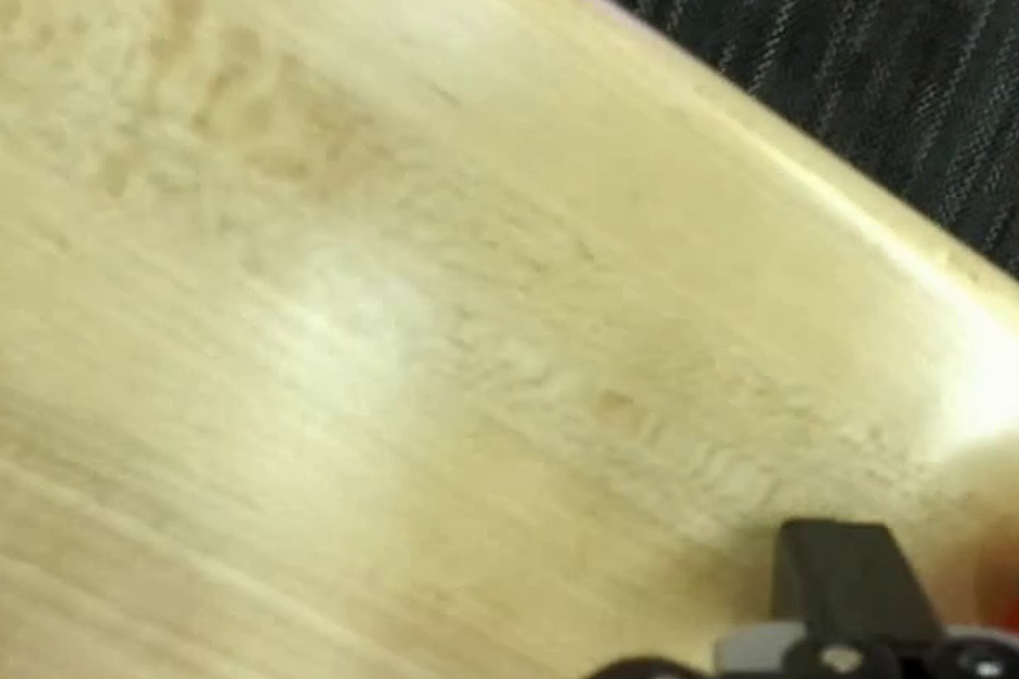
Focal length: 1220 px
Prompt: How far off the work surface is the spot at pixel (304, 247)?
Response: ~0 centimeters

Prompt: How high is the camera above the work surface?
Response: ~16 centimeters

